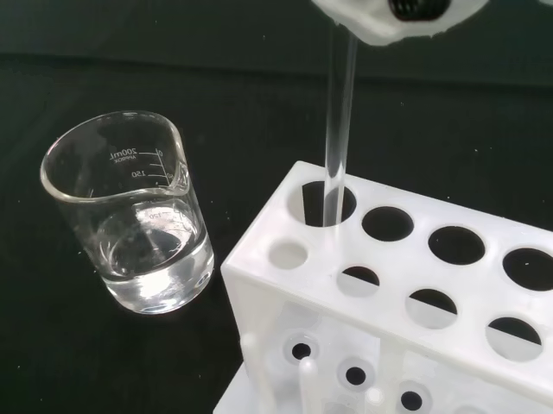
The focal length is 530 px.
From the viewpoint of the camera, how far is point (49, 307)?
0.321 metres

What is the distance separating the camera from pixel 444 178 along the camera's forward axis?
1.196 feet

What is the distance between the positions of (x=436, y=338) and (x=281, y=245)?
0.071 metres

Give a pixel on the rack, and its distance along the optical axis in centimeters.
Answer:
(406, 285), 20.1 centimeters

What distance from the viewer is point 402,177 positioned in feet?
1.211

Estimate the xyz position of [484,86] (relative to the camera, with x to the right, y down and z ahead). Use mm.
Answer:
(166, -98, 430)

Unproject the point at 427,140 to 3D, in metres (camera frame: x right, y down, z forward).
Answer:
(0.110, -0.050, 0.392)

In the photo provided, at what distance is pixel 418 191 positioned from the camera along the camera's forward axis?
35.8 centimetres

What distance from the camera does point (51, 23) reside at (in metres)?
0.579

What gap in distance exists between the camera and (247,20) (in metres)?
0.545

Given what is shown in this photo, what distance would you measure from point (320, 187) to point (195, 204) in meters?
0.071

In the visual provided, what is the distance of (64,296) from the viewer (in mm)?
326

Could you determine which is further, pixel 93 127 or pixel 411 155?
pixel 411 155

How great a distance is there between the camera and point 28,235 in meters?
0.365

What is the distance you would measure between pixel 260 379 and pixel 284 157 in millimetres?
198

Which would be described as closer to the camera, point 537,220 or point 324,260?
point 324,260

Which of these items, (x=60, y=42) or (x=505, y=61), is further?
(x=60, y=42)

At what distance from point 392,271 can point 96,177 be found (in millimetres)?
175
